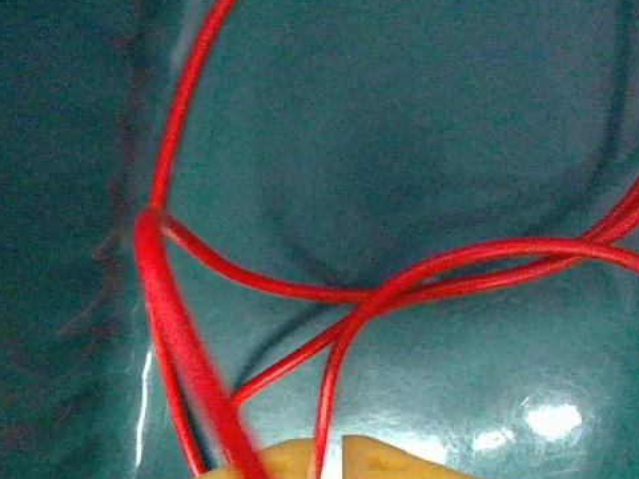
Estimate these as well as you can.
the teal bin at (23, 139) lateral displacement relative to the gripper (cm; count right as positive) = -5
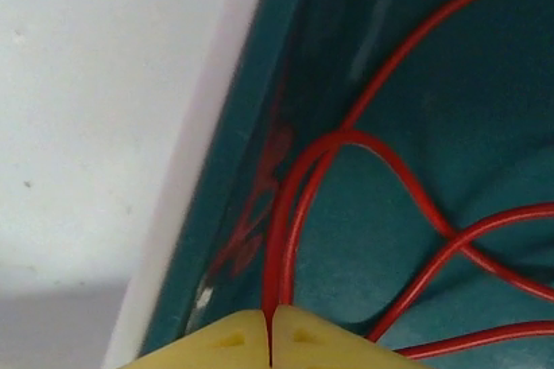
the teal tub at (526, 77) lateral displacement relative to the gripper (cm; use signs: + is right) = 7
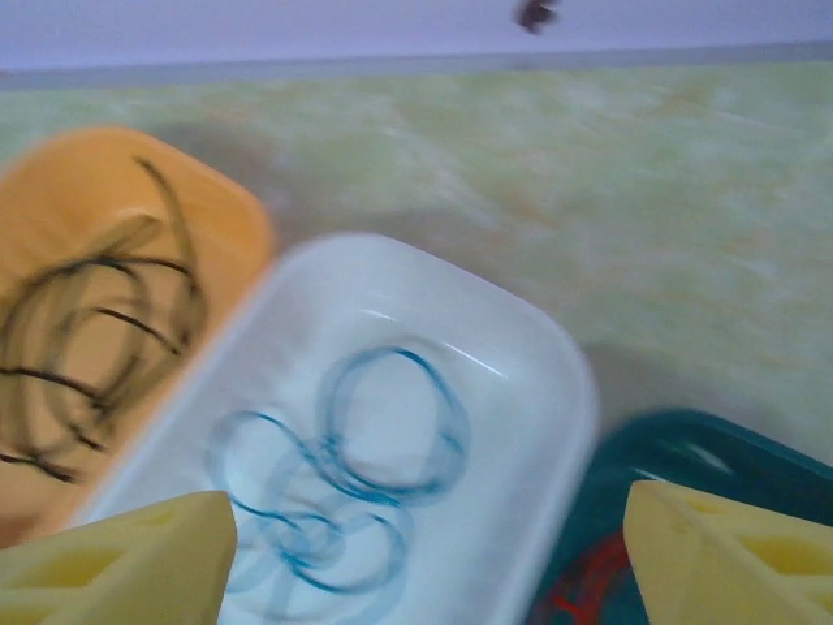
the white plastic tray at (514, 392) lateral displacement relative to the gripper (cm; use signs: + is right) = 5
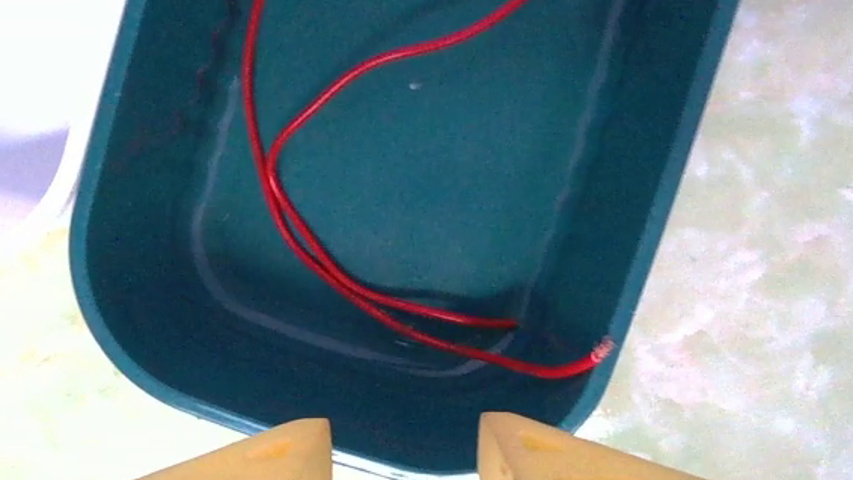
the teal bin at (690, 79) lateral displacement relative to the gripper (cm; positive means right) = 8
